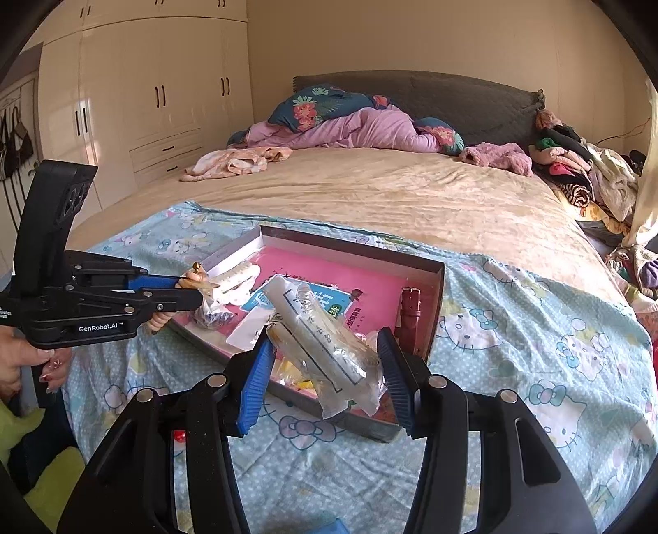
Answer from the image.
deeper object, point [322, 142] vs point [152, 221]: Point [322, 142].
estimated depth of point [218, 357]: 0.21m.
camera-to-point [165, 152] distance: 1.78m.
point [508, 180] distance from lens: 0.84m.
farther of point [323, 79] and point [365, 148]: Point [323, 79].
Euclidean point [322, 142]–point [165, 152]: 1.54m.
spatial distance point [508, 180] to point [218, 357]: 1.18m.
